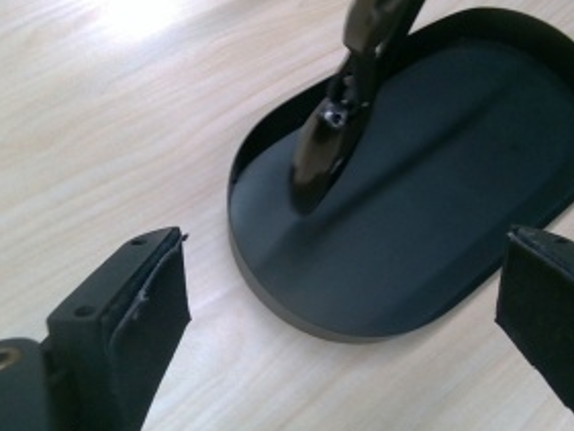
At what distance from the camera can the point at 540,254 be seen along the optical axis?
0.08 metres

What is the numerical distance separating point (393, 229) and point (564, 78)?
19.5 cm

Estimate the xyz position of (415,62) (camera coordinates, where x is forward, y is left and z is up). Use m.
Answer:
(0.329, -0.096, 0.114)

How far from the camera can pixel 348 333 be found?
0.22m

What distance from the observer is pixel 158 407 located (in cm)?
22.2

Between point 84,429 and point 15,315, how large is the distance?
197 mm

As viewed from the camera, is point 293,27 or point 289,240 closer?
point 289,240

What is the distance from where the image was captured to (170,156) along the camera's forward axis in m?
0.28

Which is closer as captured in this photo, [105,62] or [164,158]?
[164,158]

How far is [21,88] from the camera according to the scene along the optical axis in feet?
0.94

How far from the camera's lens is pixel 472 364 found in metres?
0.25

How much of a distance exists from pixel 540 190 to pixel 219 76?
0.766 ft

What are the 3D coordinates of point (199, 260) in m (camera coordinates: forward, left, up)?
(0.254, 0.050, -0.026)

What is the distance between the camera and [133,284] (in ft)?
0.25

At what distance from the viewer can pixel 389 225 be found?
0.28 metres

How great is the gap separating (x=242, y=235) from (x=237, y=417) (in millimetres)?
98

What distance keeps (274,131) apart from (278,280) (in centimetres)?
9.6

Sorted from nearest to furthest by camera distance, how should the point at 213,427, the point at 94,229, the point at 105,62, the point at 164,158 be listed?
the point at 213,427
the point at 94,229
the point at 164,158
the point at 105,62

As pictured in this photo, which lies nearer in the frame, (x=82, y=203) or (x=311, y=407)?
(x=311, y=407)

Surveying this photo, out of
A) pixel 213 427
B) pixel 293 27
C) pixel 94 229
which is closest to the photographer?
pixel 213 427

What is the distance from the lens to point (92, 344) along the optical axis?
0.214ft

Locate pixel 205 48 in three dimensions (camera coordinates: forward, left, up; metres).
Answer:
(0.317, 0.058, 0.118)

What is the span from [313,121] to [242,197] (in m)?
0.10
